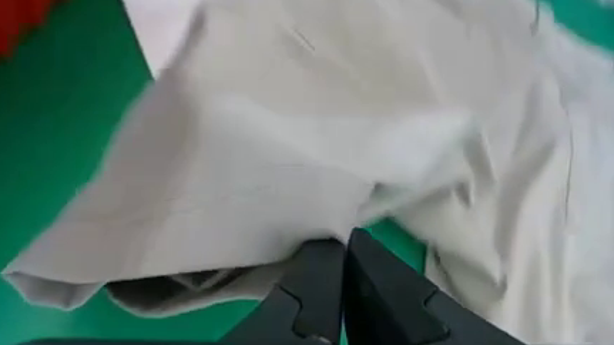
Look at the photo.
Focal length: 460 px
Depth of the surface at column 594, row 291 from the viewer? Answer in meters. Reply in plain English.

The surface at column 594, row 291 is at a depth of 0.350 m.

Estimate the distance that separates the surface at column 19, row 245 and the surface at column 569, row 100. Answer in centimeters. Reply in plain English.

A string stretched from the surface at column 19, row 245 to the surface at column 569, row 100 would measure 45.4 cm.

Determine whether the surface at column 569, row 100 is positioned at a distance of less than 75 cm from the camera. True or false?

true

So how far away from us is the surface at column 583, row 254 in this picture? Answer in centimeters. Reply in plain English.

The surface at column 583, row 254 is at a depth of 35.9 cm.

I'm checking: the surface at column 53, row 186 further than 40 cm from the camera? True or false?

false

